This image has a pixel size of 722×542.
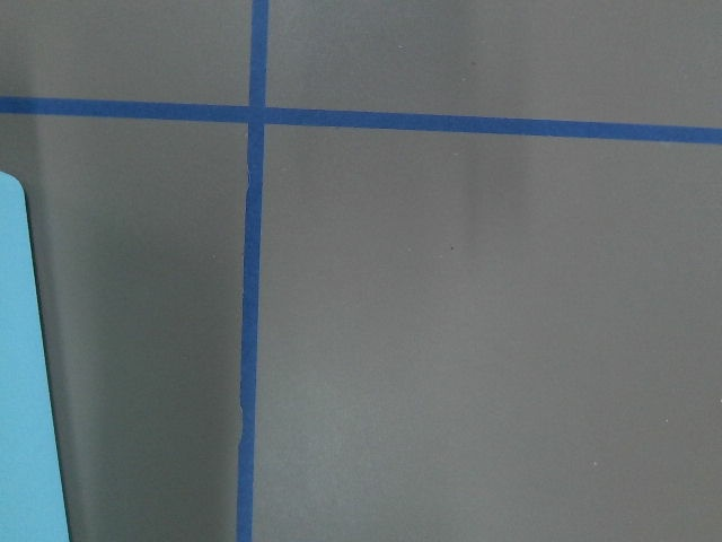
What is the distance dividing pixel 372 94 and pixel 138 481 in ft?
0.951

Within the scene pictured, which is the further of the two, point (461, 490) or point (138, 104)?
point (461, 490)

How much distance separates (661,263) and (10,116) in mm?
423

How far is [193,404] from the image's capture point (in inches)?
13.17

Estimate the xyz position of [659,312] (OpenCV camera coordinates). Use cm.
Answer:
(19.7, 2.8, 34.3)

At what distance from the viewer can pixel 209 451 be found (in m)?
0.337

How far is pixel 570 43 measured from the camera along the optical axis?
0.330 meters

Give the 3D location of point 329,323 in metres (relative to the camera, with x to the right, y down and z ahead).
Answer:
(-0.020, 0.035, 0.335)

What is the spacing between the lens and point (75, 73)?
0.319 m

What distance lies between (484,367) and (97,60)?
311 mm

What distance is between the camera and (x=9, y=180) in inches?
12.03

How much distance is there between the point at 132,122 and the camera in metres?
0.322

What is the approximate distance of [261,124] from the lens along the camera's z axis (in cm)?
32.6

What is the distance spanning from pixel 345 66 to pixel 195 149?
0.107m

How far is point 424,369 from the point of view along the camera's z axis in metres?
0.339

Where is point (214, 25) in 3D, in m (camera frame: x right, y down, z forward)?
(-0.090, -0.150, 0.321)

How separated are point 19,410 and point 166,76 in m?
0.220

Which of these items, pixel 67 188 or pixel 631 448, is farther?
pixel 631 448

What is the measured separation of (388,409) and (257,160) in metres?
0.180

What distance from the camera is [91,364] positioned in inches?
12.99
